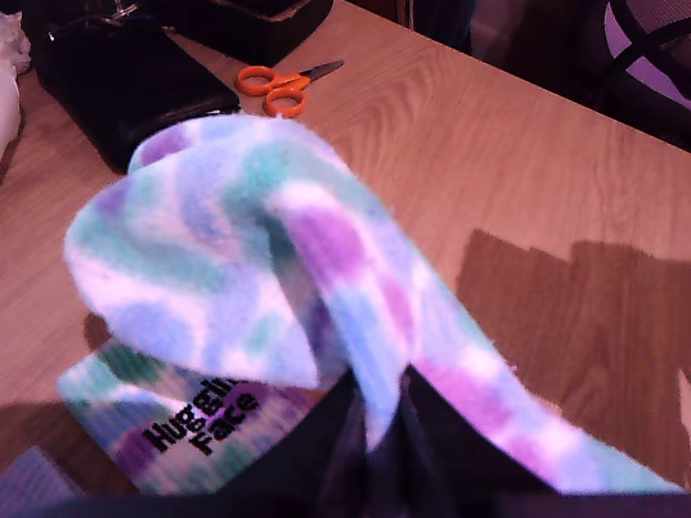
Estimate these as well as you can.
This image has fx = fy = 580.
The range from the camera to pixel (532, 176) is 421 millimeters.
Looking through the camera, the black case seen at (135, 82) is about 354 millimeters away.
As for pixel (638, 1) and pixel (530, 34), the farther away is pixel (530, 34).
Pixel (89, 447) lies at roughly 244 millimeters from the camera.
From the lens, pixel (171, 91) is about 356 millimeters away.
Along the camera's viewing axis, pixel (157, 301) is 145 millimeters out.
